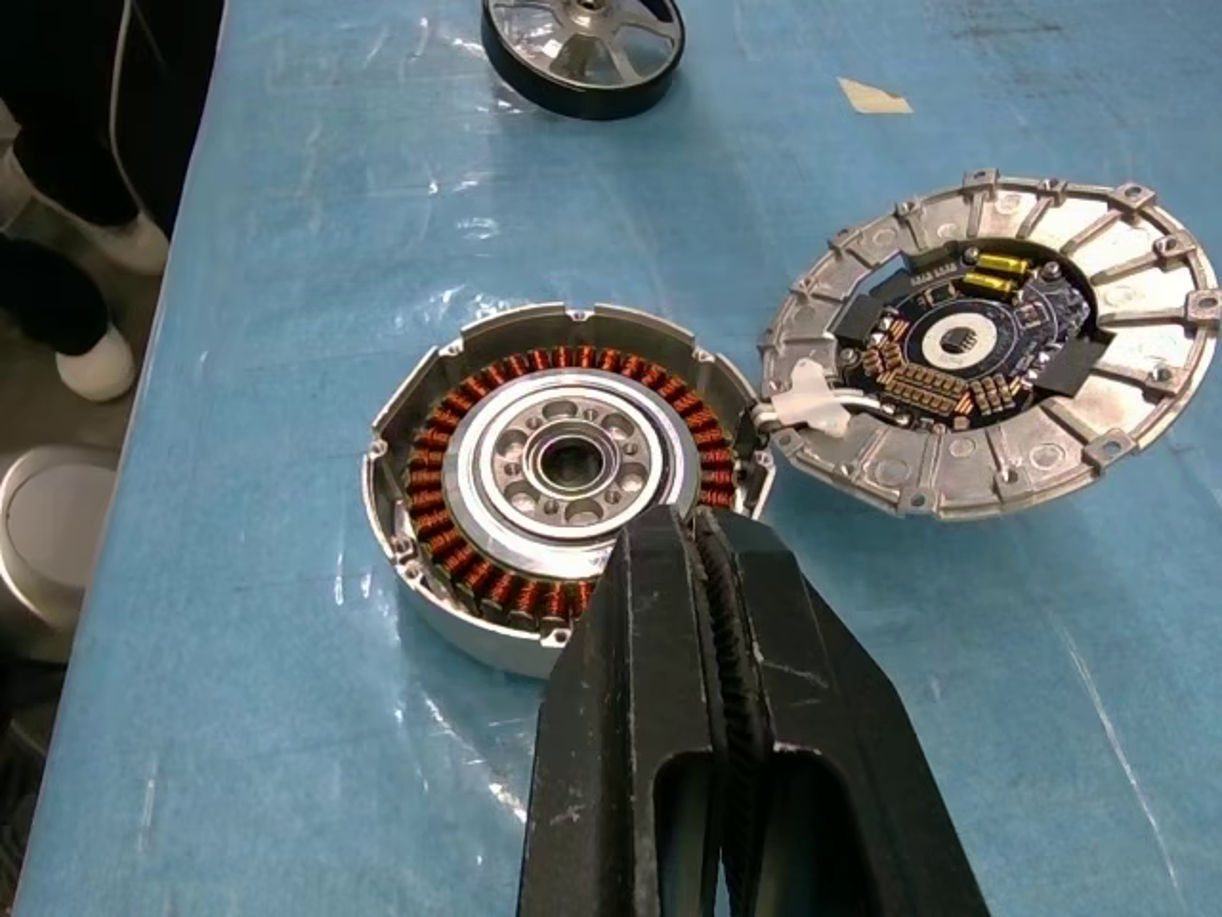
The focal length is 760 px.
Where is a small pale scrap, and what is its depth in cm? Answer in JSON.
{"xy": [871, 100], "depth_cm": 33.8}
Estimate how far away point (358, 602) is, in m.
0.20
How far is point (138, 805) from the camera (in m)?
0.17
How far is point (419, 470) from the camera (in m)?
0.19
